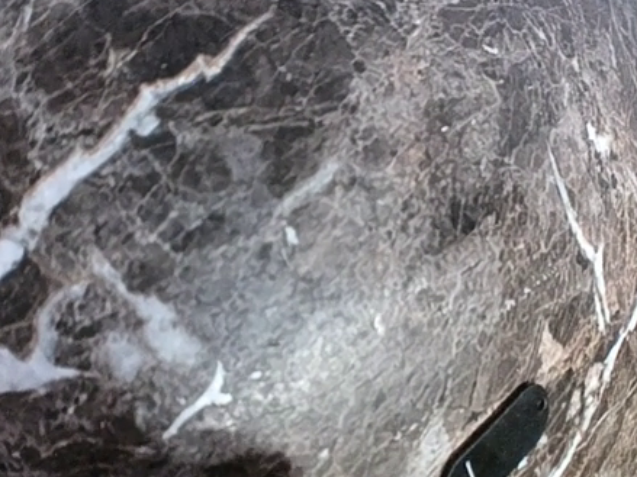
Query: What's the 3D distance the spot at pixel x=63, y=441 to the spot at pixel x=280, y=445, in inches? Tell me briefly.
Result: Around 1.7 inches, point to point.
Query: Which is more close to camera, the spot at pixel x=553, y=418 or the spot at pixel x=79, y=325? Answer in a sentence.
Result: I'd say the spot at pixel x=79, y=325.
Query: So how far away from us is the spot at pixel x=63, y=441 in this picture, in inches? Tell me briefly.
Result: Roughly 3.0 inches.
Query: Out of the spot at pixel x=618, y=458 and the spot at pixel x=280, y=445, which one is the farther away? Answer in a sentence.
Result: The spot at pixel x=618, y=458 is deeper.
Query: What is the depth value of the spot at pixel x=373, y=18, in inches? Answer in a sentence.
Result: I'd say 4.4 inches.
Query: Does the spot at pixel x=383, y=399 fall at a range of less than 6.1 inches from the camera? (yes/no)
Result: yes
